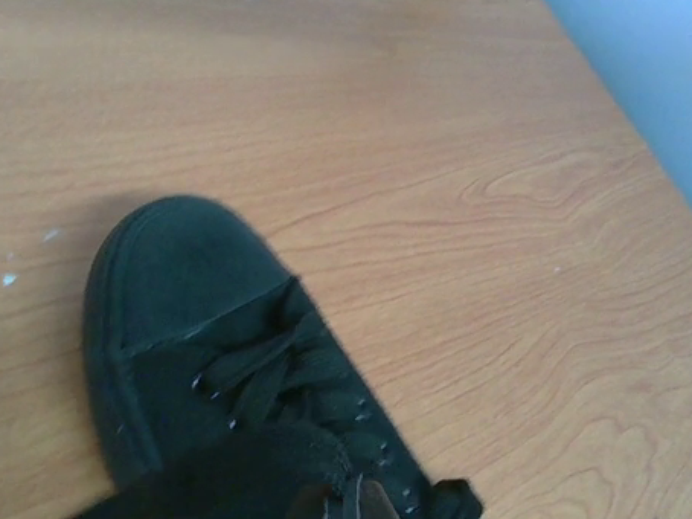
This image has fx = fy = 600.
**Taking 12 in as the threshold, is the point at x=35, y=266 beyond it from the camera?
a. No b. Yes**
a.

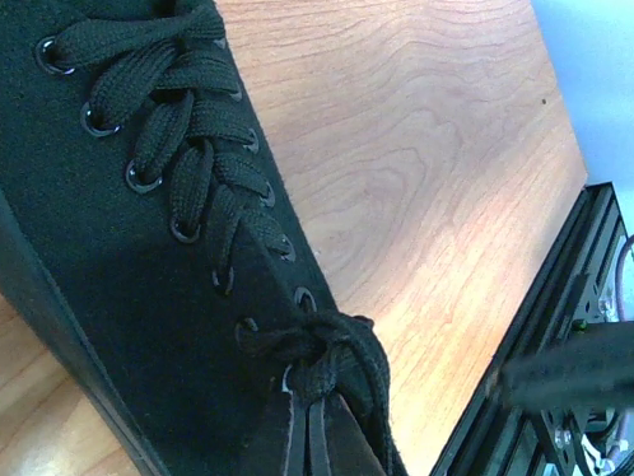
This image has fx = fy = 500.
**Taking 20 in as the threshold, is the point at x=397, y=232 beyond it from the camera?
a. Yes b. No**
b.

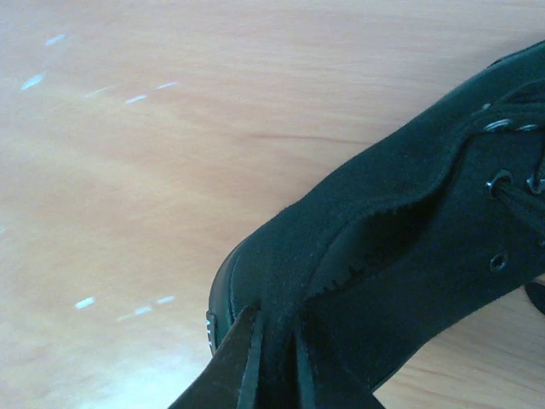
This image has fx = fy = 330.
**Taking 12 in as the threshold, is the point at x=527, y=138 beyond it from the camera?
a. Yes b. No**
b.

